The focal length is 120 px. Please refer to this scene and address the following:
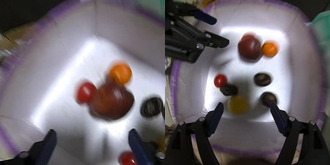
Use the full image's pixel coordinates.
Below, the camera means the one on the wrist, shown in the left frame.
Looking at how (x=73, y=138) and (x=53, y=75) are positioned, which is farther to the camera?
(x=53, y=75)

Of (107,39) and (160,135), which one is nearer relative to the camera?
(160,135)

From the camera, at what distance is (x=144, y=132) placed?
0.170 meters

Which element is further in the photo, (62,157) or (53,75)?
(53,75)

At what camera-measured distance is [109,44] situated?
0.771ft

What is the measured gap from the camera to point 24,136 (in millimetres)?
121

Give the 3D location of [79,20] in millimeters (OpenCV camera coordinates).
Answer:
(-6, -101, 176)

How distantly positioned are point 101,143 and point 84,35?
190mm

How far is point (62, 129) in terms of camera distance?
183 mm

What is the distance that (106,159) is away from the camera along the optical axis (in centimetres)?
15.9

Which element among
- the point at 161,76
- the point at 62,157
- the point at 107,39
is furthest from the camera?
the point at 107,39

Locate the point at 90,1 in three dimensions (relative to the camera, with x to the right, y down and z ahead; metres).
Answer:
(0.009, -0.129, 0.158)

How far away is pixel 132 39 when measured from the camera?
194 mm

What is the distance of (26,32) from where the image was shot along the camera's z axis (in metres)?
0.633

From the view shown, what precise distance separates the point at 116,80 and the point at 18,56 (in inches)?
5.48

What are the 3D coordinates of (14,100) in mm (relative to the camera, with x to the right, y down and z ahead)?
(-89, 20, 137)

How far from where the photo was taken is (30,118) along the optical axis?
18.5cm

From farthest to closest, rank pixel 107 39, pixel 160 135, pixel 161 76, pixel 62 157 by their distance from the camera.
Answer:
pixel 107 39 → pixel 161 76 → pixel 160 135 → pixel 62 157

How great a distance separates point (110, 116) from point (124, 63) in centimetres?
8.7

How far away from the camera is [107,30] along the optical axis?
215 millimetres

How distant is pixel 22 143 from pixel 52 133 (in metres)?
0.045

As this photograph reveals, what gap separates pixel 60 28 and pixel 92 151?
0.191m

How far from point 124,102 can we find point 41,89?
12.8 centimetres
